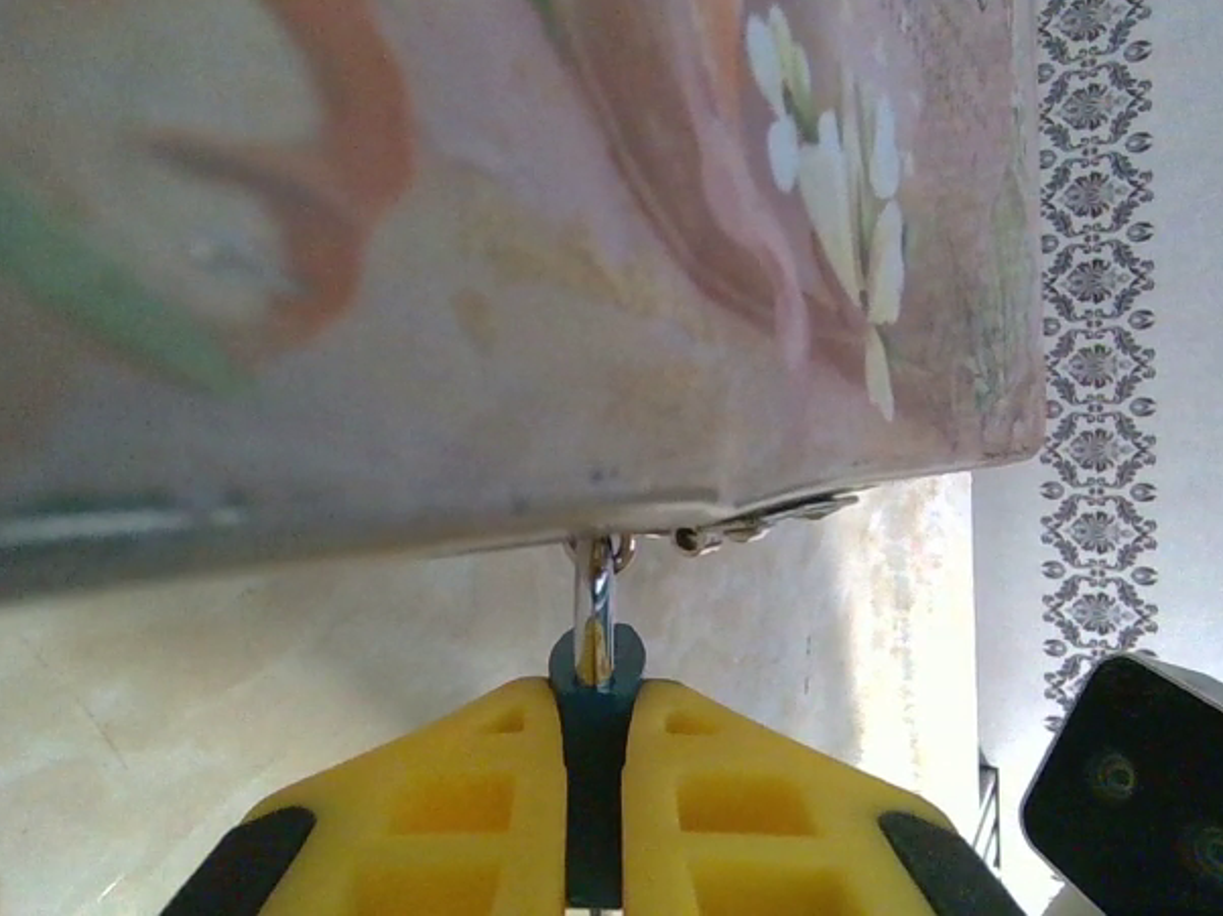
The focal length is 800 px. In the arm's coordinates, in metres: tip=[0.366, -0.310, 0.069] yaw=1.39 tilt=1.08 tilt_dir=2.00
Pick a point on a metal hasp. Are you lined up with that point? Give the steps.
Metal hasp: at (598, 657)
Spot straight below the gripper: (315, 671)
Error right in the picture ~ -0.002 m
Error up in the picture ~ 0.009 m
Picture right, in the arm's axes = (cos(yaw), sin(yaw)) = (cos(1.39), sin(1.39)) = (0.180, 0.984)
Picture up, in the arm's axes = (-sin(yaw), cos(yaw)) = (-0.984, 0.180)
Move = error right * picture right + error up * picture up = -0.002 * (0.180, 0.984) + 0.009 * (-0.984, 0.180) = (-0.009, 0.000) m
Target = tip + move = (0.366, -0.310) + (-0.009, 0.000) = (0.357, -0.310) m
Length of the move = sqrt((-0.009)**2 + 0.000**2) = 0.009 m
Lined up (within 0.02 m)? 0.009 < 0.02, so yes
